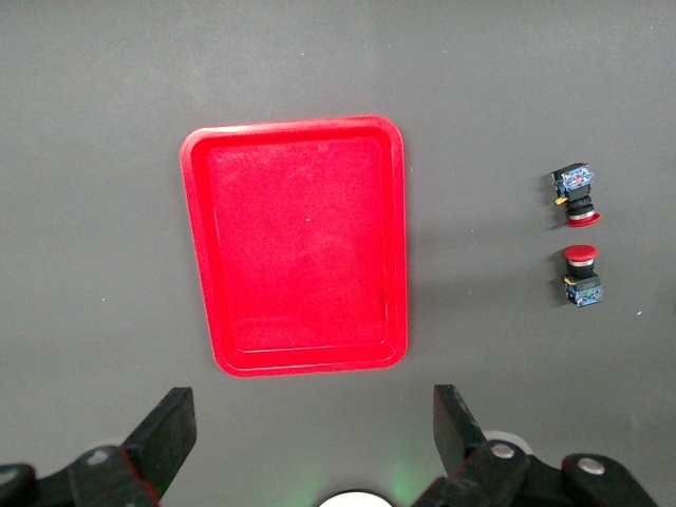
EE-frame delta to the red tray located at (297, 201): 5 centimeters left, 10 centimeters up, 37 centimeters forward
